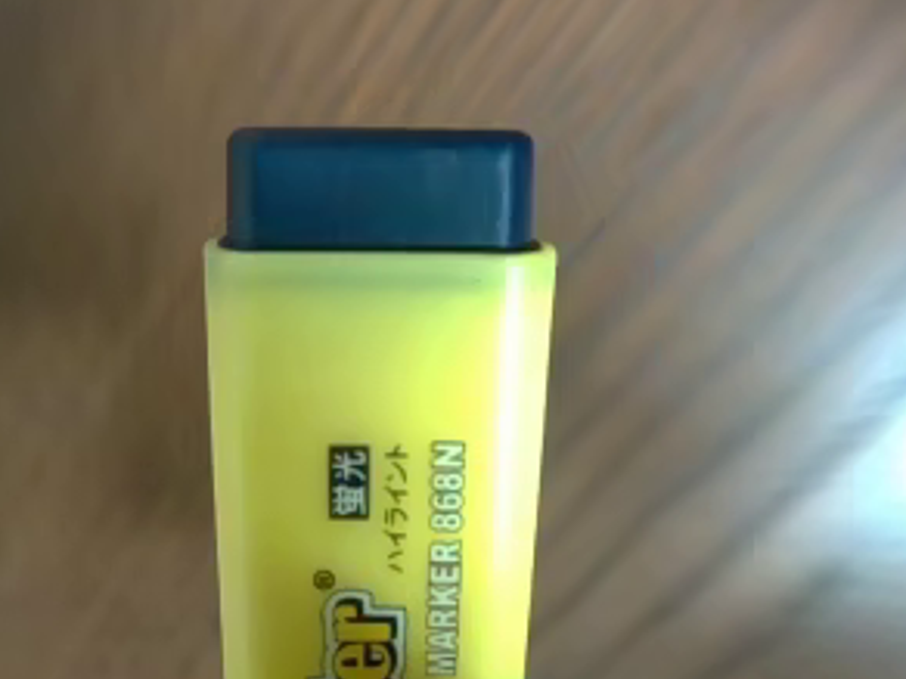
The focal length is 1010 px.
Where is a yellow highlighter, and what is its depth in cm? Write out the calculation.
Location: (380, 271)
Endpoints: (221, 558), (532, 558)
Apparent size = 532 − 221 = 311 px
Physical size ≈ 2.3 cm
Depth = focal length × physical size / apparent size = 1010 × 2.3 / 311 = 7.5 cm
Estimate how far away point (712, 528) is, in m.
0.192
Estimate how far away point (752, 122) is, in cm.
17.1
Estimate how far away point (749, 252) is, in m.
0.177
